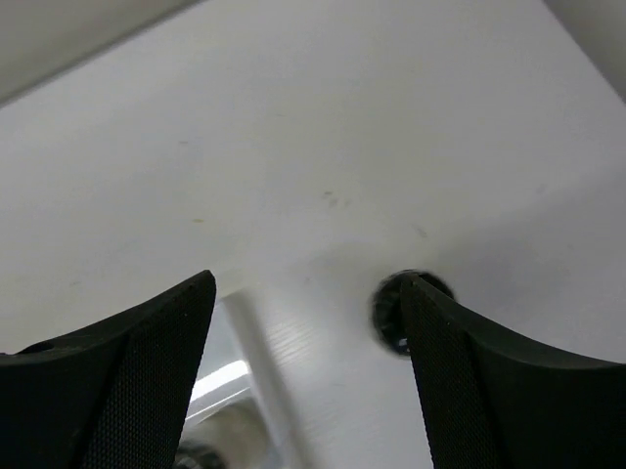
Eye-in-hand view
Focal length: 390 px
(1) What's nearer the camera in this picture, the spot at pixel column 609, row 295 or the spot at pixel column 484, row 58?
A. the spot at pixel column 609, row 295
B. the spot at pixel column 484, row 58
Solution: A.
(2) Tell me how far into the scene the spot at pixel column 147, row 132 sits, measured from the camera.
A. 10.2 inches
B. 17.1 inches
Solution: B.
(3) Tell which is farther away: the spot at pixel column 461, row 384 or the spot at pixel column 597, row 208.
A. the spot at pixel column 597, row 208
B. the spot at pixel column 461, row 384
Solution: A.
